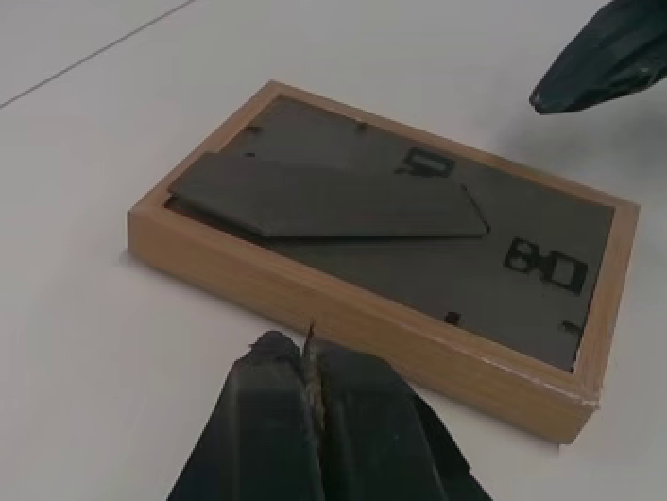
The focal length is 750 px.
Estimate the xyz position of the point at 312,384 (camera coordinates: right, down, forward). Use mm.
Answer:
(-2, 15, 82)

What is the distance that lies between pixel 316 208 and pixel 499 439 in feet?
0.319

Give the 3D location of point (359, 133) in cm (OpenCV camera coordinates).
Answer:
(1.0, -4.8, 31.6)

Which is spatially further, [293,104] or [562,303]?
[293,104]

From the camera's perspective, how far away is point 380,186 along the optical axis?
0.283 meters

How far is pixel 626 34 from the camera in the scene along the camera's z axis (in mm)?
288

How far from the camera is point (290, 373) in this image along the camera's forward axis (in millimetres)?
81

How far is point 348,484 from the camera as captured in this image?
0.065 metres

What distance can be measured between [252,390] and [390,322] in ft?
0.520

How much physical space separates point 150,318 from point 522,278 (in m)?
0.125

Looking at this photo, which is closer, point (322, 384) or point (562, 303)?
point (322, 384)

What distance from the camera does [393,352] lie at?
0.240m

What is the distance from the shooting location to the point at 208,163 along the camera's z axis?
0.277 m

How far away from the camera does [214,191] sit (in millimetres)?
263

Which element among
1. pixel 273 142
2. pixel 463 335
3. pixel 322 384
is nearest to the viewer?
pixel 322 384

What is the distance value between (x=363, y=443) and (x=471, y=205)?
0.221m

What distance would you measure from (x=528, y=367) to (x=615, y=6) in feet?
0.483

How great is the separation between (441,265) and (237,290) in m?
0.068

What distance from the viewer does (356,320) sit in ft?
0.782

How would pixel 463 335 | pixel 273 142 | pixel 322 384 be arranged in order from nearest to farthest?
1. pixel 322 384
2. pixel 463 335
3. pixel 273 142

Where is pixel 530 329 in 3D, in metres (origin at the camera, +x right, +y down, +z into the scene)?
(0.060, 0.025, 0.241)

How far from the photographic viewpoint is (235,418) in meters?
0.072

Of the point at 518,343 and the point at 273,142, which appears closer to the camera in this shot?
the point at 518,343
